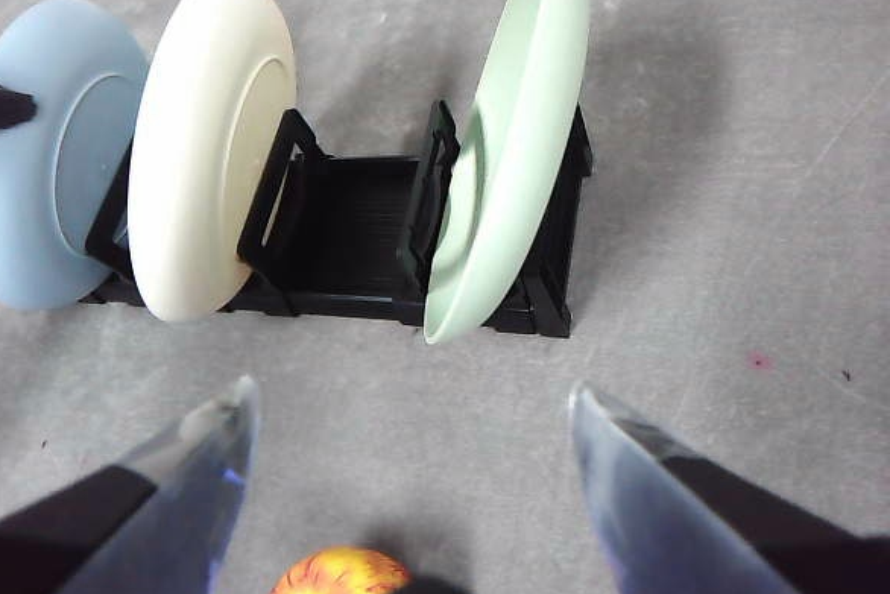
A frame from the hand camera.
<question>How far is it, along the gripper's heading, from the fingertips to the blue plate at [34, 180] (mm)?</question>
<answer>258 mm</answer>
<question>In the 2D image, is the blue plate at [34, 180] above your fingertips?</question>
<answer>yes</answer>
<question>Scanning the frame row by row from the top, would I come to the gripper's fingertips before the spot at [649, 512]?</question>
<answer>yes</answer>
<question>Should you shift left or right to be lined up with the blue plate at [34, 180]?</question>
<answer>left</answer>
